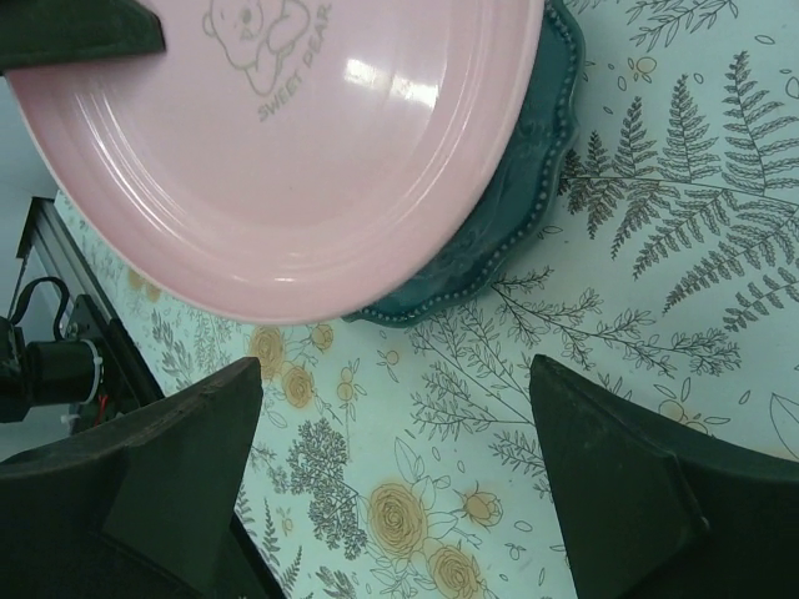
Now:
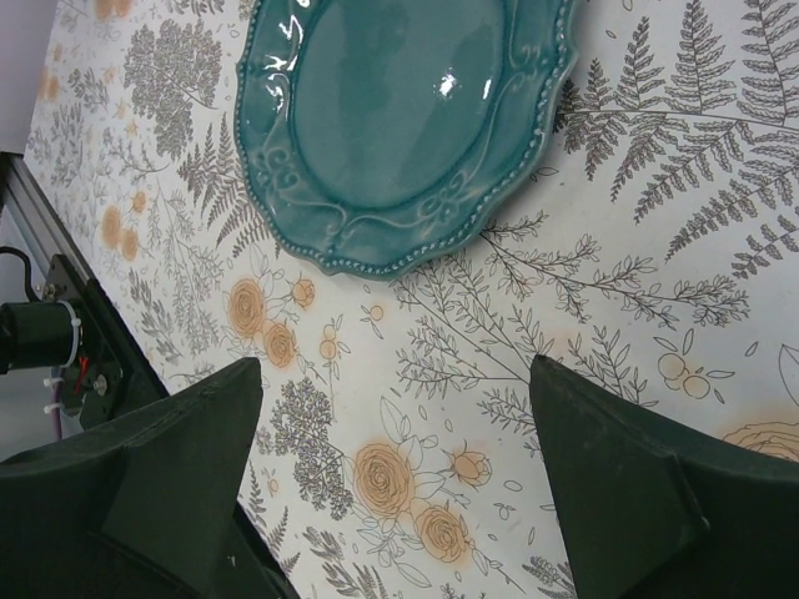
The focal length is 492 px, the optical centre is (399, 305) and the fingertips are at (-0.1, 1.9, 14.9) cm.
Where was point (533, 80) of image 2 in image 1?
[539, 149]
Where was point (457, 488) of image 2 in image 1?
[469, 528]
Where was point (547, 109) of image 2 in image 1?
[552, 175]
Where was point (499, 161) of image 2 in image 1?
[509, 221]
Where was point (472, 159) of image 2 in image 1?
[483, 218]
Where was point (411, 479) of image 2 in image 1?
[424, 519]
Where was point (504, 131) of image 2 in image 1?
[513, 194]
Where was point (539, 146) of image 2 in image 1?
[546, 208]
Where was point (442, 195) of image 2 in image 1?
[456, 250]
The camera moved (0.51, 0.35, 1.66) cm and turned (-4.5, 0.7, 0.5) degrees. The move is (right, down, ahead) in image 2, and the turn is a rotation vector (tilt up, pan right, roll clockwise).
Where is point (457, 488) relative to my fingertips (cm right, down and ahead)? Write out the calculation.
In image 1: (469, 528)
Lens distortion: small
With the camera's turn undone = (469, 528) rotated by (4.5, -0.7, -0.5) degrees = (462, 482)
Disparity in y = 482 - 488 = -6 px, too small to triangulate
Depth by eye ~ 23.3 cm
Right of the camera = (x - centre x) * depth / focal length = (457 - 399) * 23.3 / 492 = 2.7 cm
Down from the camera = (y - centre y) * depth / focal length = (488 - 305) * 23.3 / 492 = 8.7 cm
Offset = (right, down, depth) - fingertips = (2.7, 8.7, 23.3) - (-0.1, 1.9, 14.9) = (2.8, 6.8, 8.4) cm
Between the fingers? no
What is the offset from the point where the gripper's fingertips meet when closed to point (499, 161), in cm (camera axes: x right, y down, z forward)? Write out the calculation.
In image 1: (509, 221)
Lens distortion: small
With the camera's turn undone = (509, 221) rotated by (4.5, -0.7, -0.5) degrees = (504, 180)
Disparity in y = 180 - 161 = 19 px
Pixels from centre = 180 - 305 = -125 px
Depth = (focal length * move down - pixels from centre * move ahead) / disparity = (492 * 0.35 - (-125) * 1.66) / 19 = (172.2 - (-207.5)) / 19 = 379.7 / 19 = 20.0 cm
Right of the camera = (x - centre x) * depth / focal length = (499 - 399) * 20.0 / 492 = 4.1 cm
Down from the camera = (y - centre y) * depth / focal length = (161 - 305) * 20.0 / 492 = -5.9 cm
Offset = (right, down, depth) - fingertips = (4.1, -5.9, 20.0) - (-0.1, 1.9, 14.9) = (4.2, -7.8, 5.1) cm
Between the fingers? no
